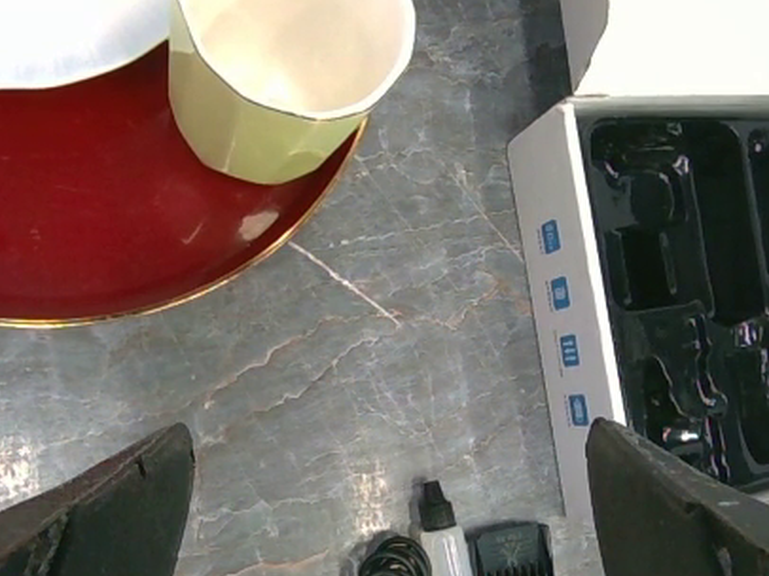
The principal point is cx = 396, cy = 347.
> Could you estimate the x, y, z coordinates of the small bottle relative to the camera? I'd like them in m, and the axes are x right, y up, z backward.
(0.021, -0.094, -0.355)
